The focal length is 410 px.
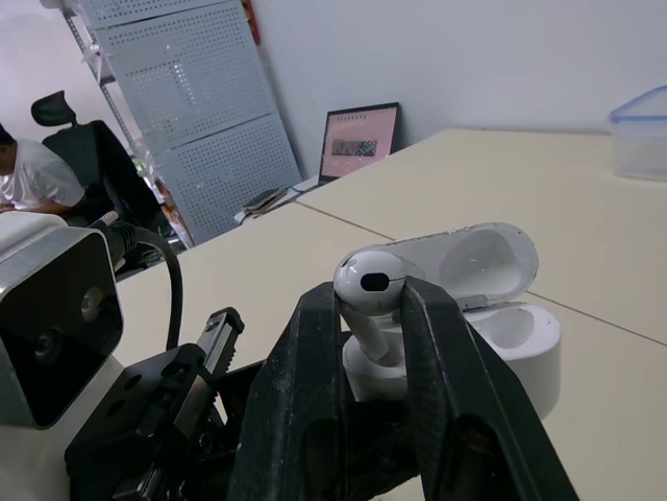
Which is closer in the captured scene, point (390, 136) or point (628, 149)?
point (628, 149)

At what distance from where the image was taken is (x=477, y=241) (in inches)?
4.22

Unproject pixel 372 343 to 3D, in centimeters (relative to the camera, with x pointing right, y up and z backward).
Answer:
(0.9, -2.2, -9.7)

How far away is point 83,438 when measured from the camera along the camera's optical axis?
0.355 feet

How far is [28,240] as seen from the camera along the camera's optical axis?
0.330ft

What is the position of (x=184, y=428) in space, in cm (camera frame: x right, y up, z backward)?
(-4.5, -5.2, -12.1)

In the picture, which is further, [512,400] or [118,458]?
[118,458]

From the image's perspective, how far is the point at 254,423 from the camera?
6.0 cm

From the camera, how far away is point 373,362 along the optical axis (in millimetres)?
101

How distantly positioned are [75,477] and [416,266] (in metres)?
0.104

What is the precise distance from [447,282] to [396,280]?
0.078 feet

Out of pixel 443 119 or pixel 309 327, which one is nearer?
pixel 309 327

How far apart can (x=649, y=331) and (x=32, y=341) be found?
1.112ft

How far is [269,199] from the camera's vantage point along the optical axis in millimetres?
1145

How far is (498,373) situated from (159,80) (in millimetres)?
1288

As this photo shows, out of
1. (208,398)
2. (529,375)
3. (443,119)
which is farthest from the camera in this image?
(443,119)

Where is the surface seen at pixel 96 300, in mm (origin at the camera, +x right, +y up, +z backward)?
(-67, -13, -113)

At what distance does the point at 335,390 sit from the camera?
2.44 inches

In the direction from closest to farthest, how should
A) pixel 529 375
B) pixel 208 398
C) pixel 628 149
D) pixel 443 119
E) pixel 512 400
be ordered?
pixel 512 400
pixel 529 375
pixel 208 398
pixel 628 149
pixel 443 119

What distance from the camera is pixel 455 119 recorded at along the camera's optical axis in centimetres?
82.1

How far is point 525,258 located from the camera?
10.2 centimetres

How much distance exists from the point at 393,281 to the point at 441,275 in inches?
0.85

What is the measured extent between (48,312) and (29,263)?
0.48 inches
